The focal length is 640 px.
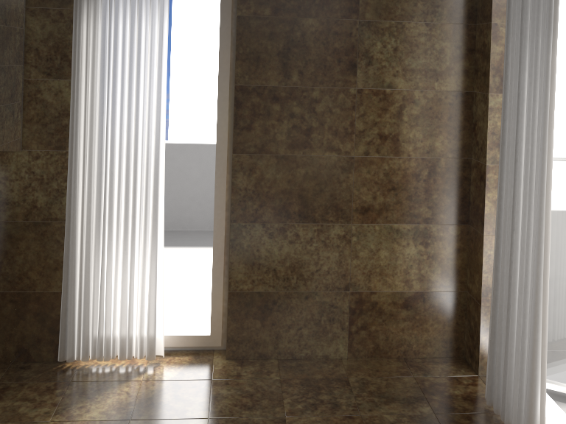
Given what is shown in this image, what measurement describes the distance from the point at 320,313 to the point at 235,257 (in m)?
0.54

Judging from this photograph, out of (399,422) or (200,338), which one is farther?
(200,338)

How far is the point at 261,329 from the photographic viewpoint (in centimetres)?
353

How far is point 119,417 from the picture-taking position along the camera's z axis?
302cm

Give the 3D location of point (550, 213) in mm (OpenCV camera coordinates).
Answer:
(1047, 6, 2541)

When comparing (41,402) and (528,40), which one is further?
(41,402)

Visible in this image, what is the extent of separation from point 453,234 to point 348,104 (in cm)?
90

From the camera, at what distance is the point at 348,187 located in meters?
3.39

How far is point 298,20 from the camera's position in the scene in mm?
3160

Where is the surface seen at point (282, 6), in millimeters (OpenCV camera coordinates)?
(-4, -1042, 3136)

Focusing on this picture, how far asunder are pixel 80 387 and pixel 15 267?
2.20 feet

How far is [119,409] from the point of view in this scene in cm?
308

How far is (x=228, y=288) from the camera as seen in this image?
3.47 metres

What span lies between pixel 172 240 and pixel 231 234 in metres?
2.41

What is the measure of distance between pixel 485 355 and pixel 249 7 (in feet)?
6.98

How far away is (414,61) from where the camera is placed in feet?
10.7

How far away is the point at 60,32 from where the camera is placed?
3.09 metres

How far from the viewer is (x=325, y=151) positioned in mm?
3332

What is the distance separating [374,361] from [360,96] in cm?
139

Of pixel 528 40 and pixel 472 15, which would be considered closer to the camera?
pixel 528 40

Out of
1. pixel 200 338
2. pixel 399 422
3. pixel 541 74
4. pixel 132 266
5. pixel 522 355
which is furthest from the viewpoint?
pixel 200 338

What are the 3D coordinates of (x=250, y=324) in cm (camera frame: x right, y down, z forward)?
(-16, 56, 352)

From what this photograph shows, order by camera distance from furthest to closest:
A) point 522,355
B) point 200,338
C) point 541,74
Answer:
point 200,338 → point 522,355 → point 541,74
